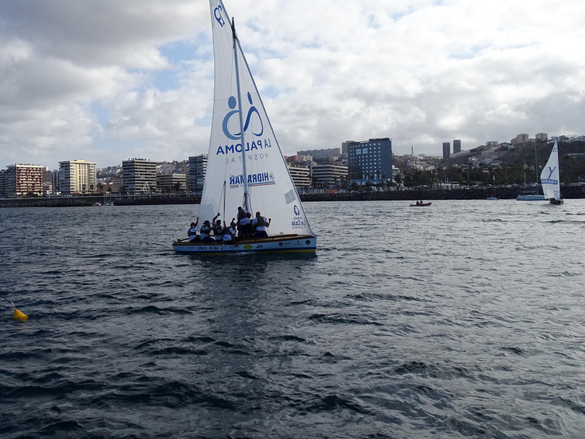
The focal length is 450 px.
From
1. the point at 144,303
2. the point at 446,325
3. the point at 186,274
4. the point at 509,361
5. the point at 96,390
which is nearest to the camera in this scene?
the point at 96,390

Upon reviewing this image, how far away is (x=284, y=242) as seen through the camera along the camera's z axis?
89.4 ft

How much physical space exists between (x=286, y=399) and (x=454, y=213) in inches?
3056

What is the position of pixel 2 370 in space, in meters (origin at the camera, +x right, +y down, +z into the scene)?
(-6.92, 3.61, 10.34)

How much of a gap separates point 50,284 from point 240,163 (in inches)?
525

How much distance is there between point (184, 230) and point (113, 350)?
147 ft

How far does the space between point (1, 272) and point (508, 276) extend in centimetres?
2693

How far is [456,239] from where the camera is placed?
38.9 m

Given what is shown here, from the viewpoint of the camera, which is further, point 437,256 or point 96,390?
point 437,256

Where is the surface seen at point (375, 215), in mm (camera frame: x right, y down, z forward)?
(14418, -842, 81298)

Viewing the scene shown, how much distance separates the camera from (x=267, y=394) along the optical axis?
9201 millimetres

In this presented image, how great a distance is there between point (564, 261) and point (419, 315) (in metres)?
15.4

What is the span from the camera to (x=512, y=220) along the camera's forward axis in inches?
2344

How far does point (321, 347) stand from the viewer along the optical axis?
11932 millimetres

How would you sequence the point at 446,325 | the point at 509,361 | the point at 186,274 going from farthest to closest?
the point at 186,274
the point at 446,325
the point at 509,361

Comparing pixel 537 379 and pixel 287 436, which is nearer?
pixel 287 436

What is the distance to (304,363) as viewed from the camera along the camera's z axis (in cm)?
1082

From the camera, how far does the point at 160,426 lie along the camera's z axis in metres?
7.84

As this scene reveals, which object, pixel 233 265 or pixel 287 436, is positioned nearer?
pixel 287 436

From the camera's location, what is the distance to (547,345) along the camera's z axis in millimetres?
12189

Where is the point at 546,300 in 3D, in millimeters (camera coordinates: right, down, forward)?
(8968, 2827, 17132)

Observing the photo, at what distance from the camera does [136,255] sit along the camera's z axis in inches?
1256

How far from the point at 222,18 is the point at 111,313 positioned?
2120cm
